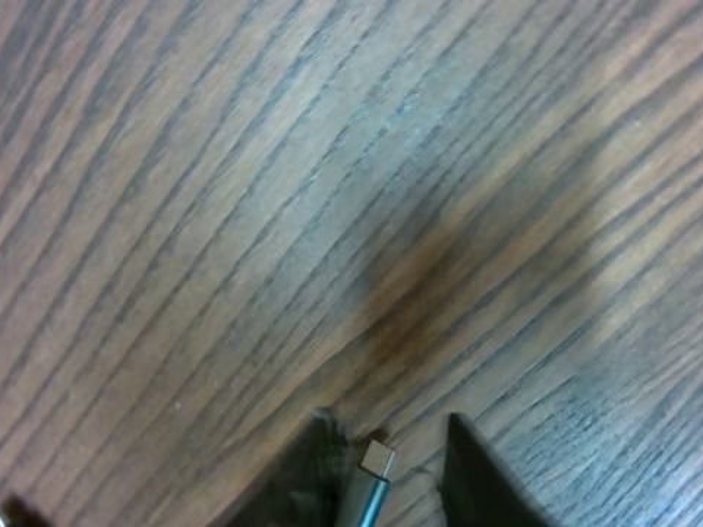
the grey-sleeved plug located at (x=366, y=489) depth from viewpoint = 4.9 inches
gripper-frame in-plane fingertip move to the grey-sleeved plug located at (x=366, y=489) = 0.3 inches left / 1.4 inches down
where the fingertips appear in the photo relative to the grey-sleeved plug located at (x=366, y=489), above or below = above
